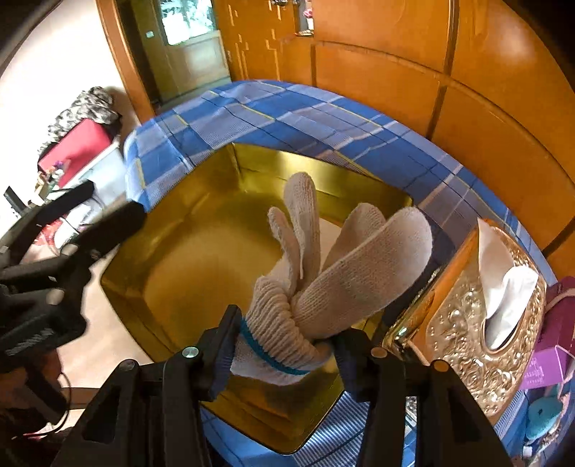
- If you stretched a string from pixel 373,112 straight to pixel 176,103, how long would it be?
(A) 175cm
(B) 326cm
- (B)
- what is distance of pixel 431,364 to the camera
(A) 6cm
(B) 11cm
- (A)
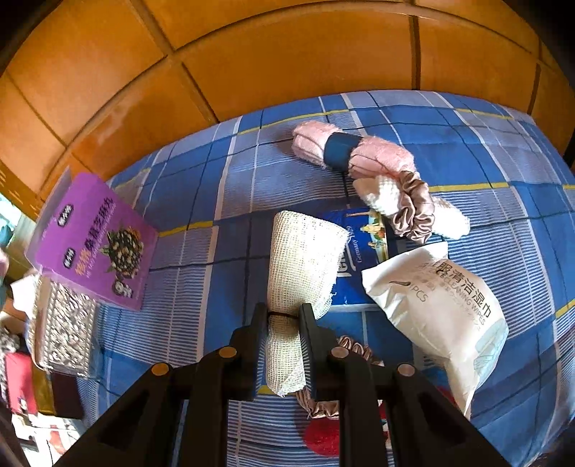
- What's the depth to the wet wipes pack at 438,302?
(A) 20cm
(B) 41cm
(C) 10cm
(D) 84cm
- (C)
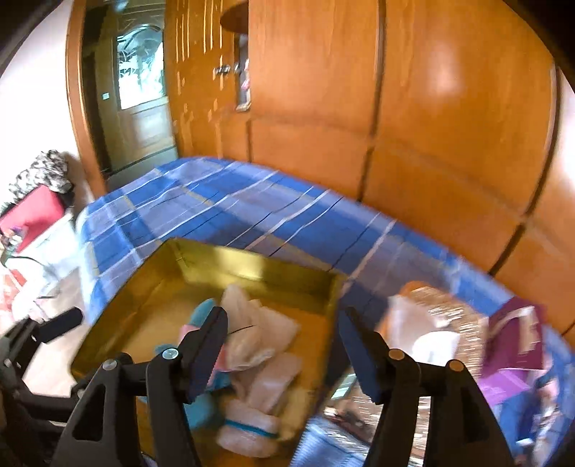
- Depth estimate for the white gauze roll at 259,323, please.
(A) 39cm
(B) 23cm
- (B)
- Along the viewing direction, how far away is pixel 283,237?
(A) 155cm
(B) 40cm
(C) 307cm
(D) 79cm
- (B)
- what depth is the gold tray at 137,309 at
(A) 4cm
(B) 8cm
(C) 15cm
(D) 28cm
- (D)
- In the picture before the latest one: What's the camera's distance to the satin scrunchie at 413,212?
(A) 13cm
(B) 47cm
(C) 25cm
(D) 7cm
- (A)
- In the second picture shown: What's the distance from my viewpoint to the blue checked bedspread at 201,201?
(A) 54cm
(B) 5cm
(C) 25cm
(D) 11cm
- (C)
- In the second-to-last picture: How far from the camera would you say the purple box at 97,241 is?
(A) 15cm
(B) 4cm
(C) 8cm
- (A)
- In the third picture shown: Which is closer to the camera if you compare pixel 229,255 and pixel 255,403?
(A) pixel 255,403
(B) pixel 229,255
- (A)
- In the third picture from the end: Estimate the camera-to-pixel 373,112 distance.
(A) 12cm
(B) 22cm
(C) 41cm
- (C)
